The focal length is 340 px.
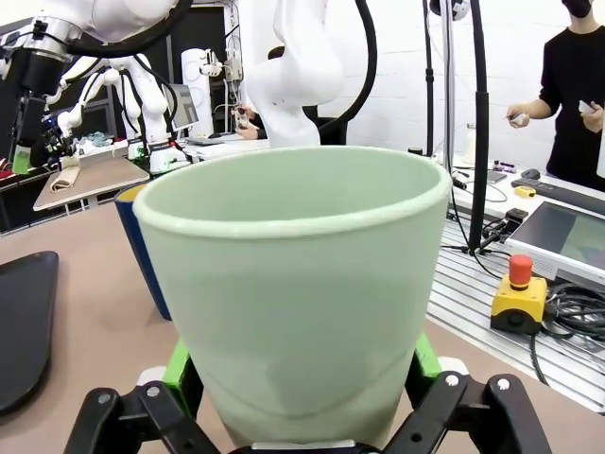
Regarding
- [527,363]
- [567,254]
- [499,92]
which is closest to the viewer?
[527,363]

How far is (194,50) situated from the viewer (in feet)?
9.85

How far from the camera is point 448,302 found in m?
0.52

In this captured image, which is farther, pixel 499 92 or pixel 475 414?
pixel 499 92

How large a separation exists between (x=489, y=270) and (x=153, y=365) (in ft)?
1.94

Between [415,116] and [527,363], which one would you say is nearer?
[527,363]

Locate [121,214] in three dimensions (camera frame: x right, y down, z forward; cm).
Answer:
(-14.7, -1.6, 25.2)

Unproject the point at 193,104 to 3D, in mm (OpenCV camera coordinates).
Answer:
(-985, -1173, 2842)

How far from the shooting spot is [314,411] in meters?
0.09

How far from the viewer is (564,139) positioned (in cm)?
105.3

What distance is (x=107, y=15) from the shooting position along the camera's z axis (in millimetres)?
339

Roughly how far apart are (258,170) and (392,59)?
297.8 cm

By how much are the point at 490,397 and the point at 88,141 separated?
13.976 ft

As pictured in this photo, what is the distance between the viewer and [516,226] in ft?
2.24

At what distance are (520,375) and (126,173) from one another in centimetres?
189.8

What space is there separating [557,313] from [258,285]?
0.51m

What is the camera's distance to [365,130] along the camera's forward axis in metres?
3.09

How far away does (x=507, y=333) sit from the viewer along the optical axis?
427 millimetres

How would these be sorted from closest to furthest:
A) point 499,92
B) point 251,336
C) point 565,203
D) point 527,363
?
point 251,336 < point 527,363 < point 565,203 < point 499,92

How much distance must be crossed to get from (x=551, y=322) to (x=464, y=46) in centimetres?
239.0

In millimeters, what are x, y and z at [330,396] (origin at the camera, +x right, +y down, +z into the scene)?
(7, 43, 83)

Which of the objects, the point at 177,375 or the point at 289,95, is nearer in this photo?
the point at 177,375

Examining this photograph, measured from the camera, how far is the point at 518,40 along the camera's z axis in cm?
171.6
